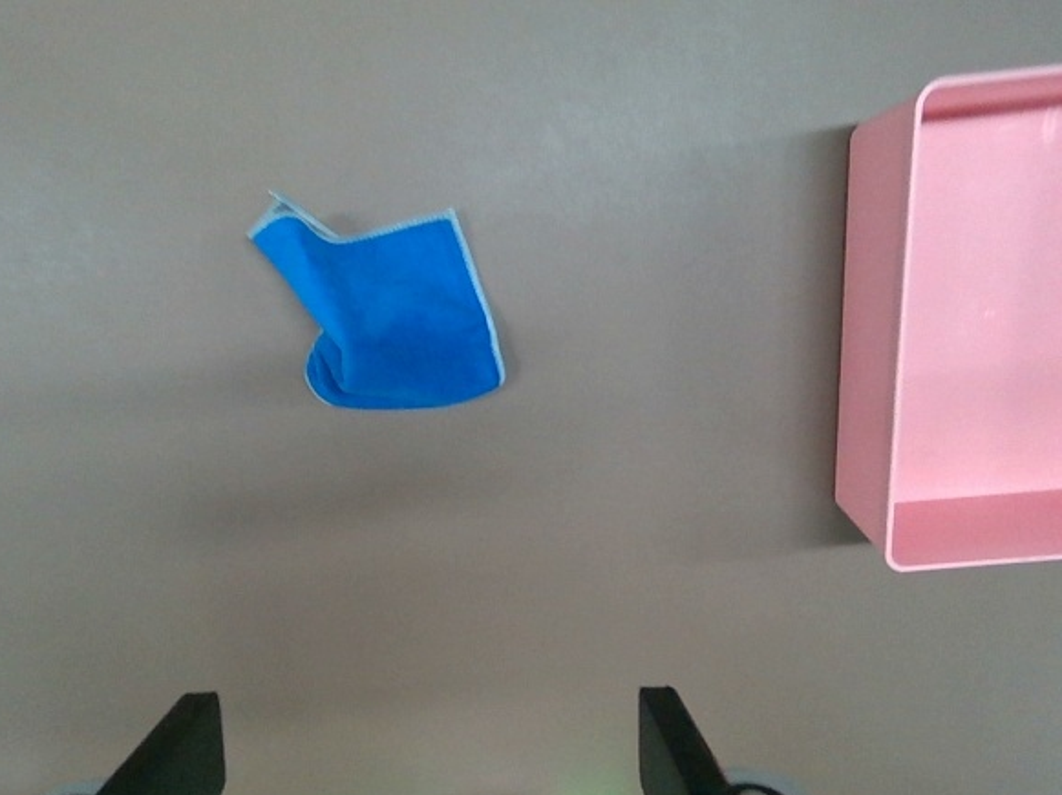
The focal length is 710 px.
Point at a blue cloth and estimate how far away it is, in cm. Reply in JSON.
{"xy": [393, 296], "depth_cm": 54.3}
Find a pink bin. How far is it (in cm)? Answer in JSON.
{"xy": [949, 384], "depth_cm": 56.1}
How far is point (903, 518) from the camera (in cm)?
56.7
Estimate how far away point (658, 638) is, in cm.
63.4
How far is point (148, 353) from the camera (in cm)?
57.3
